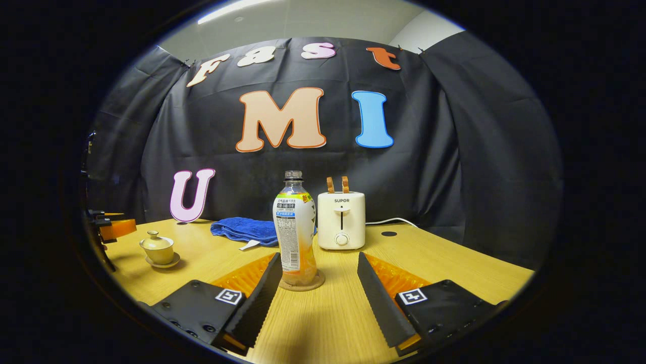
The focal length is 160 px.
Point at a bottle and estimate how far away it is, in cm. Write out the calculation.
Pixel: (295, 227)
Opposite edges: (276, 232), (315, 229)
Size in pixels = sqrt((315 - 276)**2 + (232 - 229)**2) = 39 px
Physical size ~ 5.5 cm
Depth = focal length * physical size / size in pixels = 160 * 5.5 / 39 = 22.6 cm
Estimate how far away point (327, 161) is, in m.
0.631
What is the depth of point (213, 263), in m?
0.261
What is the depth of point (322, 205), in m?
0.402
